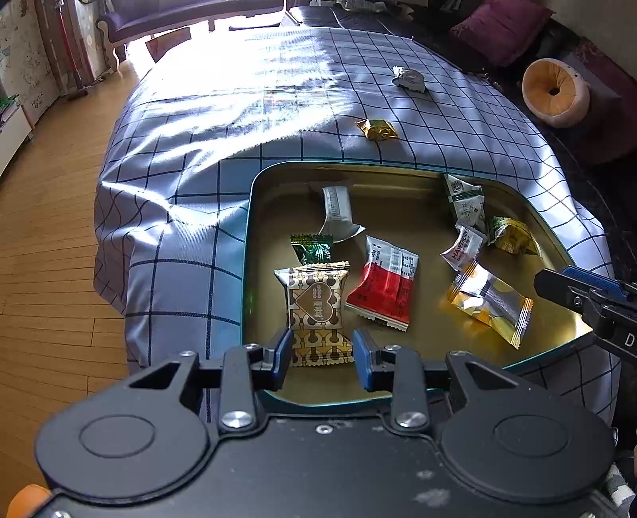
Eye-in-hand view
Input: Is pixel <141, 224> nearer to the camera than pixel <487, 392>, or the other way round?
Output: pixel <487, 392>
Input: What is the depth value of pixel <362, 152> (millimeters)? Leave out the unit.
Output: 297
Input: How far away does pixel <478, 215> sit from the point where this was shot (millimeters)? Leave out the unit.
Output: 272
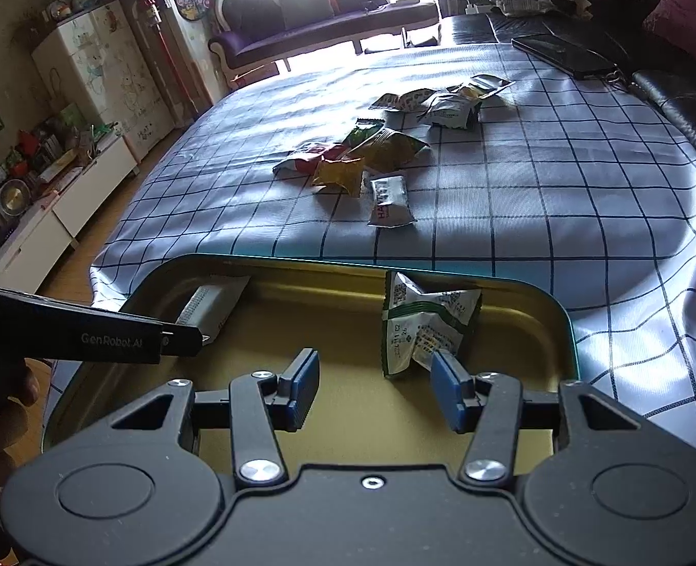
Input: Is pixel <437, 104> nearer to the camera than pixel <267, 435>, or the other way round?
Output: pixel <267, 435>
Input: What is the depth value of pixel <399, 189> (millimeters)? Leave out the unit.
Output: 286
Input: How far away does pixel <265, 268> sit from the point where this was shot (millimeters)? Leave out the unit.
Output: 281
